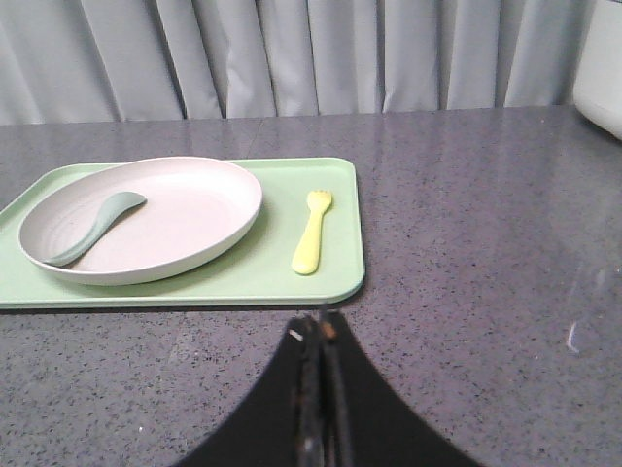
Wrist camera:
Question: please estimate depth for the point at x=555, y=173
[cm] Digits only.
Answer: 55.1

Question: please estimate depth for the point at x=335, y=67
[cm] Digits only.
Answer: 74.2

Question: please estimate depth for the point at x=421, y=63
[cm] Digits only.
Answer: 73.4

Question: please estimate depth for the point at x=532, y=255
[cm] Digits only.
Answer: 41.8

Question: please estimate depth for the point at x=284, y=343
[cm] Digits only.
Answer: 9.7

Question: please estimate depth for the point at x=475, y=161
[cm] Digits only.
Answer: 58.9

